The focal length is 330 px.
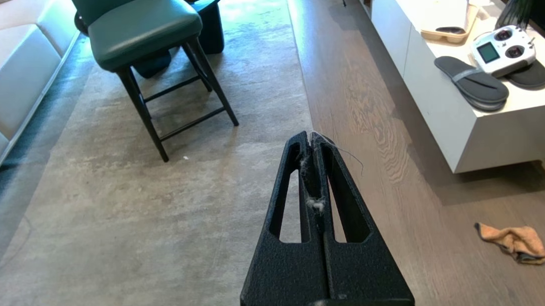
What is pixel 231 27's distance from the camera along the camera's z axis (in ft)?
7.846

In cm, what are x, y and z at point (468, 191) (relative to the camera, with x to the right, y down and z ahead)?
(76.6, 15.1, 124.0)

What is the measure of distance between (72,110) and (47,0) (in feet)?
2.919

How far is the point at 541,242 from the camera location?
1.011 m

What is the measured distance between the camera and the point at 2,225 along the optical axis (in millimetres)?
1573

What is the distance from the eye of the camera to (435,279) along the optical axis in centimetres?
105.9

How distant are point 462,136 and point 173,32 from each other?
1098mm

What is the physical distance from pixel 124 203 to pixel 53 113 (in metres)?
1.041

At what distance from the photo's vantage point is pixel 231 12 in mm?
2555

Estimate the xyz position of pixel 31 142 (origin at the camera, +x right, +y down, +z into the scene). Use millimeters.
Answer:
(-1421, -60, 1948)

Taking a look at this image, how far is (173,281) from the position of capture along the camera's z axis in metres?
1.233

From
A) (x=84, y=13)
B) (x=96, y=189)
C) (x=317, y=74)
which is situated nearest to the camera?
(x=84, y=13)

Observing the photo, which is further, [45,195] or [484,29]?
[45,195]

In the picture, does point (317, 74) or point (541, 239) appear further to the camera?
point (317, 74)

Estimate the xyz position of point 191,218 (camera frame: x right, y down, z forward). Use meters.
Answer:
(-0.343, 0.280, 1.399)

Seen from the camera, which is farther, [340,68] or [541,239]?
[340,68]

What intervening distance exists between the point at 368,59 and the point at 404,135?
2.054 ft

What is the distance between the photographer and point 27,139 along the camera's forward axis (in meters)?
1.978

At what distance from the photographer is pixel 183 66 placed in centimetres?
218.5

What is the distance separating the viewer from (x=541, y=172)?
123.5 cm

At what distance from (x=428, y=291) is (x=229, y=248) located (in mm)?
726

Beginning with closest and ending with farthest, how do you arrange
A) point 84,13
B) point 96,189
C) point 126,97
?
point 84,13 < point 96,189 < point 126,97

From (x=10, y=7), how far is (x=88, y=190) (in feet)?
5.539
